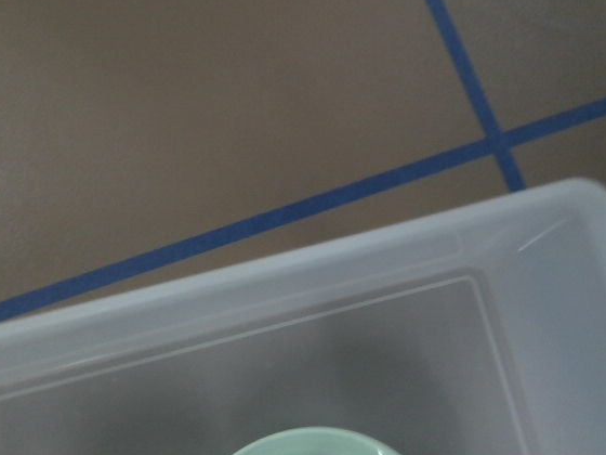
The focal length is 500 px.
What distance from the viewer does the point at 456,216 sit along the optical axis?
17.2 centimetres

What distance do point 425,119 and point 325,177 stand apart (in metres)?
0.068

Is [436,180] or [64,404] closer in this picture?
[64,404]

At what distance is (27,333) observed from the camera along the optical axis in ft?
0.532

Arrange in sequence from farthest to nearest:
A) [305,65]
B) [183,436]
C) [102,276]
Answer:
1. [305,65]
2. [102,276]
3. [183,436]

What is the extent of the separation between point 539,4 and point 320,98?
0.150 metres

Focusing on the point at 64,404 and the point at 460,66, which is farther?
the point at 460,66

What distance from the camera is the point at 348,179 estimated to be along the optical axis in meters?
0.283

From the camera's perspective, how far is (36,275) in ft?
0.880

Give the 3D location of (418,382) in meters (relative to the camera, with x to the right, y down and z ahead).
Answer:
(0.058, 0.079, 0.254)

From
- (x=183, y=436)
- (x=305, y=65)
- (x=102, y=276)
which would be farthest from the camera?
(x=305, y=65)

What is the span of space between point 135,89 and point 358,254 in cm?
19.1

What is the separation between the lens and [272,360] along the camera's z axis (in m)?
0.256

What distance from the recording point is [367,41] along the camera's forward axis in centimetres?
30.5

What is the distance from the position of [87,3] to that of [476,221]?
0.887 feet

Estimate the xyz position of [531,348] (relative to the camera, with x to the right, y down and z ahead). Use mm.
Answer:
(110, 58, 241)

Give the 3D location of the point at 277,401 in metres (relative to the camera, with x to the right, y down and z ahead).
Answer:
(-0.013, 0.087, 0.251)

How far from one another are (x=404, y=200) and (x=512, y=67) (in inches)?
4.23

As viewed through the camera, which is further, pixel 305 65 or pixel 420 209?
pixel 305 65

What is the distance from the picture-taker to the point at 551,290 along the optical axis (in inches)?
8.39

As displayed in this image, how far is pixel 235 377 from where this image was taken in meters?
0.254

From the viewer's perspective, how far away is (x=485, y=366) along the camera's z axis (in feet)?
0.840

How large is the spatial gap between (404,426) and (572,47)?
0.243m
